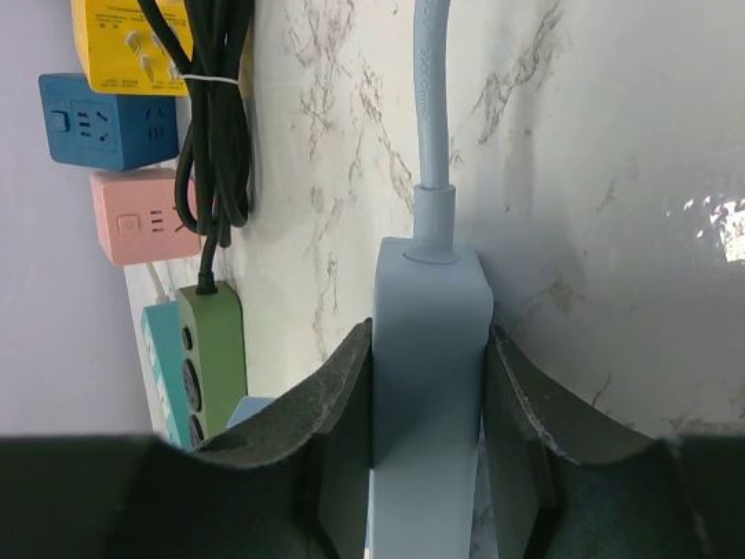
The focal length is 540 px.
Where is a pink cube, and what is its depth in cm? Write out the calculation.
Location: (139, 219)
Opposite edges: (140, 172), (152, 262)
Size in the image = √((152 − 140)² + (262 − 172)²) = 91 px
Physical size ≈ 6.4 cm
Depth = focal length × physical size / size in the image = 540 × 6.4 / 91 = 38.0 cm
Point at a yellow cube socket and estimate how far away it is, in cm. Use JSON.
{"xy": [117, 19], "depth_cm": 31.0}
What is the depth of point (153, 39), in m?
0.320
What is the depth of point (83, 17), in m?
0.309
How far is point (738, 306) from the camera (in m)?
0.101
